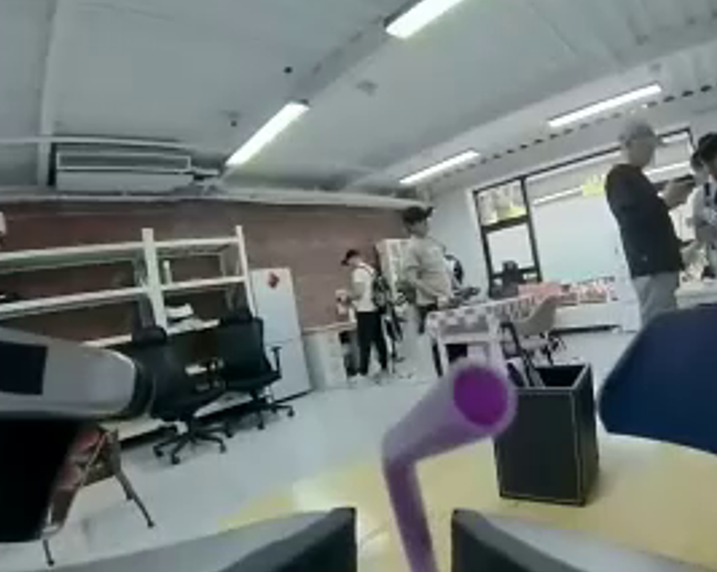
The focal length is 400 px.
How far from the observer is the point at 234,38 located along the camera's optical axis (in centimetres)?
272.5

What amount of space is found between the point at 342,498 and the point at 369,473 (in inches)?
2.64

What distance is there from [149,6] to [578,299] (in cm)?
594.0

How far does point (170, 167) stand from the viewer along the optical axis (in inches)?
159.33

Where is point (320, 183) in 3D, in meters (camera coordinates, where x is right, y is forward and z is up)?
(-0.533, 5.651, 1.430)

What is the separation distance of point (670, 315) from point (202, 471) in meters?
3.048

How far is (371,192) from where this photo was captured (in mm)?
5935

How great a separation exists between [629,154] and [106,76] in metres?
3.655

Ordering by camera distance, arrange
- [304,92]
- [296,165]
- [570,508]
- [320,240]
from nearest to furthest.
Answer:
[570,508]
[304,92]
[296,165]
[320,240]

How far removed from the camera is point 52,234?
3.937 meters

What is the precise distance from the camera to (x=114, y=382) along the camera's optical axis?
0.487 ft

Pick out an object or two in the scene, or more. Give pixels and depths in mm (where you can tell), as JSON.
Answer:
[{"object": "cup", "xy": [546, 436], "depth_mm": 335}, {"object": "purple straw", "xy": [414, 508]}]

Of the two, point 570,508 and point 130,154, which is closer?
point 570,508

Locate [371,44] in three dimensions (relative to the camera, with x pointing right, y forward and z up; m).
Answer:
(0.077, 2.842, 1.820)

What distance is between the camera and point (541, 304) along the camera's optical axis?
292.6 cm

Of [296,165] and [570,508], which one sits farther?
[296,165]

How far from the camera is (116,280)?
4.282 meters

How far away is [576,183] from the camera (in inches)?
193.71
